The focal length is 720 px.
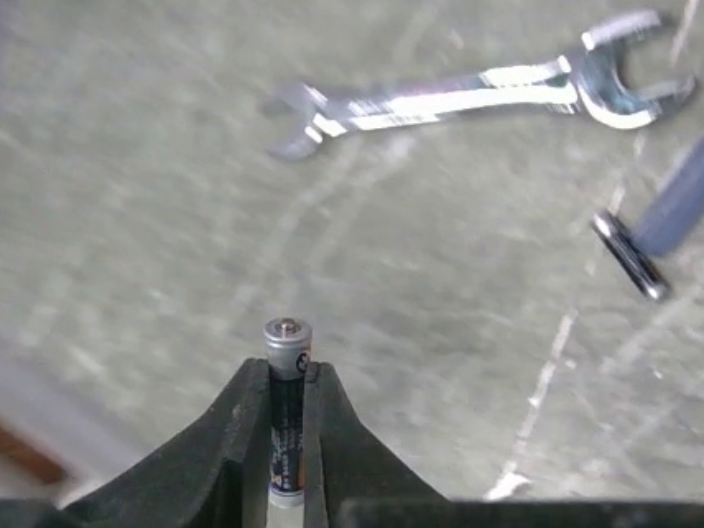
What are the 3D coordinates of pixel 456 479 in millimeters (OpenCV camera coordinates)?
(52, 108, 357)

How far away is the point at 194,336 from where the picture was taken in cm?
45.4

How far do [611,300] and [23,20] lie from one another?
19.38 inches

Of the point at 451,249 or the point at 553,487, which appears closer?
the point at 553,487

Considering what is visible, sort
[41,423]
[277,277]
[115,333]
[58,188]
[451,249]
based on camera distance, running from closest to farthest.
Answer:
[41,423] → [451,249] → [277,277] → [115,333] → [58,188]

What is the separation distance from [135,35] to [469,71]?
9.93 inches

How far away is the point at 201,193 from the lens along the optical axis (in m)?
0.453

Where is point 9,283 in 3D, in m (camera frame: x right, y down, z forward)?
(-0.279, 0.016, 0.565)

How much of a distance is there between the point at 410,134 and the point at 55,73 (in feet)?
1.027

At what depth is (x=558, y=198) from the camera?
335mm

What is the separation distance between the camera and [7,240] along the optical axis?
565 mm

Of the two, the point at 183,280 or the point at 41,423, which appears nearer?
the point at 41,423

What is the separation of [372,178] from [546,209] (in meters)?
0.096

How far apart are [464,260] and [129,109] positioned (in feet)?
0.885

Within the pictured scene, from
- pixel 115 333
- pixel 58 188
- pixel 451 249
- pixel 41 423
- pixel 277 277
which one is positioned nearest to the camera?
pixel 41 423

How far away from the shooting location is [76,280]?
518mm

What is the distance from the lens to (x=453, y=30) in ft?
1.195

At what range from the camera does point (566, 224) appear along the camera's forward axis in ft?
1.089

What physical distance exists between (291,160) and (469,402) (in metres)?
0.170

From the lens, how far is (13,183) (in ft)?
1.846

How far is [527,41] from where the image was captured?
0.344 m

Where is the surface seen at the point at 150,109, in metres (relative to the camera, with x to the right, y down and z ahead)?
(-0.137, -0.104, 0.479)

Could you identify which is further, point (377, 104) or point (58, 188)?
point (58, 188)
